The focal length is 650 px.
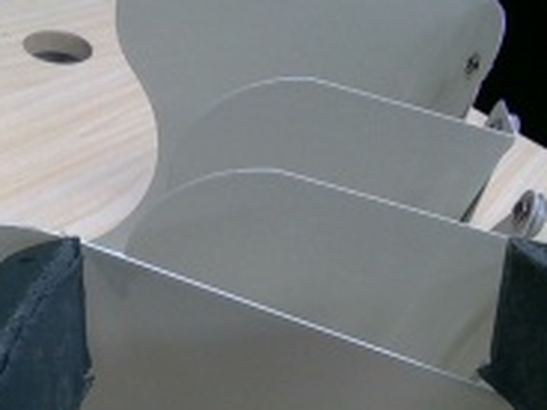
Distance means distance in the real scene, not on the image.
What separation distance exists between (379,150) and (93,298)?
118mm

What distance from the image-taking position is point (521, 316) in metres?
0.099

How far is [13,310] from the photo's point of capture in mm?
76

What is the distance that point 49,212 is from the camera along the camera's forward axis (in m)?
0.343

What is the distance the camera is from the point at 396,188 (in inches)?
8.37

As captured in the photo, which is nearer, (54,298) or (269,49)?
(54,298)

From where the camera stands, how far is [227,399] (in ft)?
0.415

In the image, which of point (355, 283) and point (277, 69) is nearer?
point (355, 283)

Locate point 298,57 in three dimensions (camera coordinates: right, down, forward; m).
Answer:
(0.010, -0.058, 0.261)

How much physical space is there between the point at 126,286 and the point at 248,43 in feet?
0.558

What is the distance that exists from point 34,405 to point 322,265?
0.303 feet

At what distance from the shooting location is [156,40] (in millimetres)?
263

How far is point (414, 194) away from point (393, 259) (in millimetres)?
64

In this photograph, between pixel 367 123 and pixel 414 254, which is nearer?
pixel 414 254

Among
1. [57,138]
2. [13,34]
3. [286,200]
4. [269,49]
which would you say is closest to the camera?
[286,200]

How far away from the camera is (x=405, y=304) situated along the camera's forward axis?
0.159 metres

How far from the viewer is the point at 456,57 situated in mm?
253

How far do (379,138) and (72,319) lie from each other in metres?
0.134

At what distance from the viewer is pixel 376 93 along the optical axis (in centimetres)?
26.1

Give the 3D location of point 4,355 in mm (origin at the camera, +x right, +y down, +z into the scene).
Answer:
(-30, 16, 68)

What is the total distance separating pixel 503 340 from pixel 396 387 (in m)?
0.020

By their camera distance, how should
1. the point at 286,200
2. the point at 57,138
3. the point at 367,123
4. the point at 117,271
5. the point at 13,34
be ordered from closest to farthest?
the point at 117,271 → the point at 286,200 → the point at 367,123 → the point at 57,138 → the point at 13,34

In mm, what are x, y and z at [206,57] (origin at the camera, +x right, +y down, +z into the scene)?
(-28, -60, 267)
